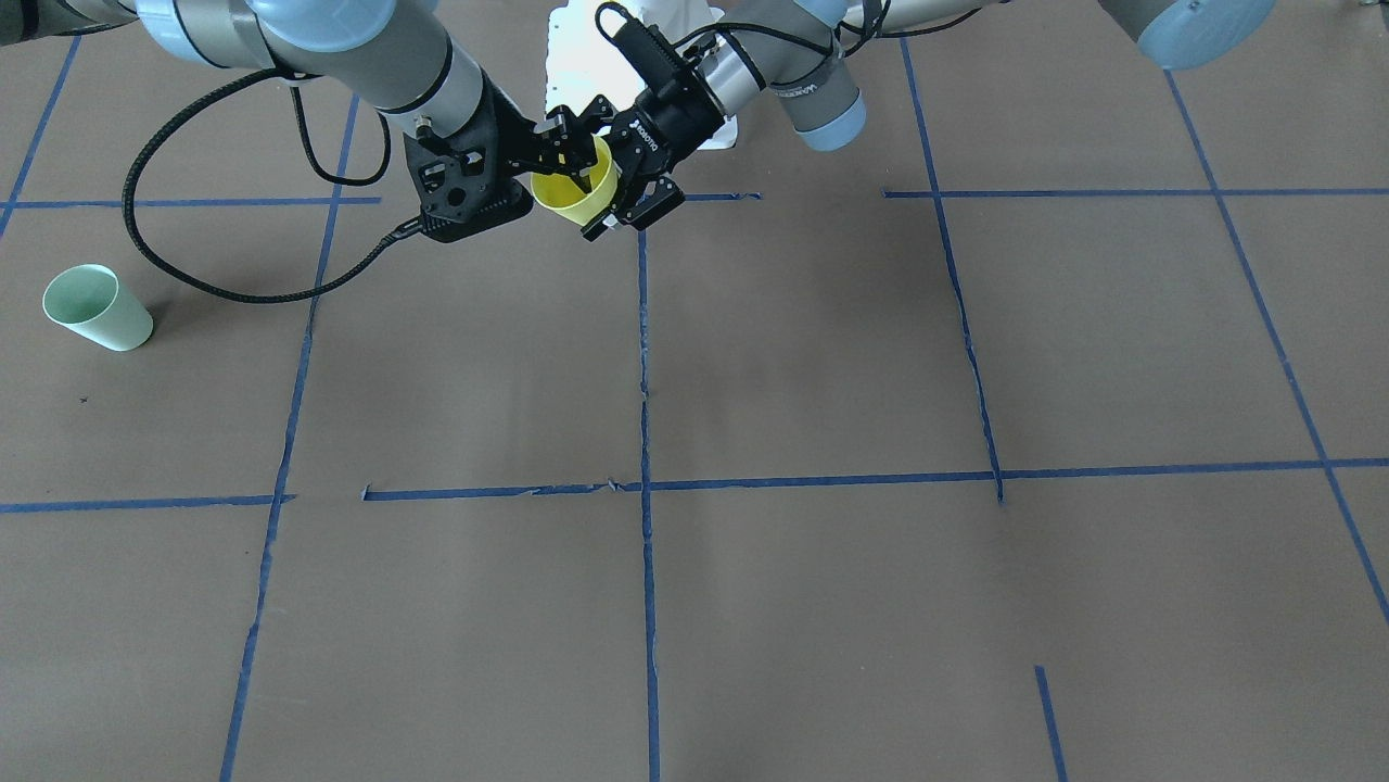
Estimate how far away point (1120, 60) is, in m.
1.138
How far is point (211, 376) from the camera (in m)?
0.865
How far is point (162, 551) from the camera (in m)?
0.786
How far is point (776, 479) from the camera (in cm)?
84.5
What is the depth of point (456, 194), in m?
0.550
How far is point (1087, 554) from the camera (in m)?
0.820
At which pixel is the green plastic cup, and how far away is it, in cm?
(90, 298), 85.0 cm
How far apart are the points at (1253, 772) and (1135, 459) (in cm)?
33.0
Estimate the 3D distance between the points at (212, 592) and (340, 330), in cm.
31.4
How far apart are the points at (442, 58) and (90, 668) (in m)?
0.695
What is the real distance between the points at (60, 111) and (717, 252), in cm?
90.7
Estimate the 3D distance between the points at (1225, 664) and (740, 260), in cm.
69.7
